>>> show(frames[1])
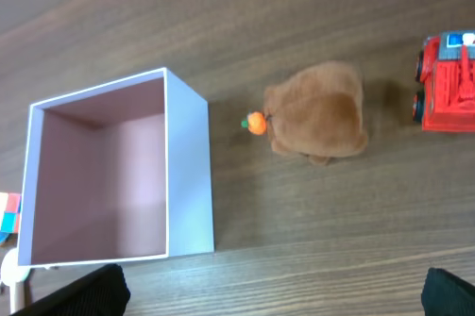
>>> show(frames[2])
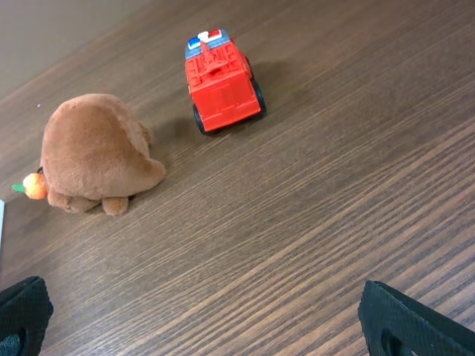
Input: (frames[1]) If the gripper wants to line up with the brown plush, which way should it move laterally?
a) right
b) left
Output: a) right
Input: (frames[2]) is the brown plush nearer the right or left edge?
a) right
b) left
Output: b) left
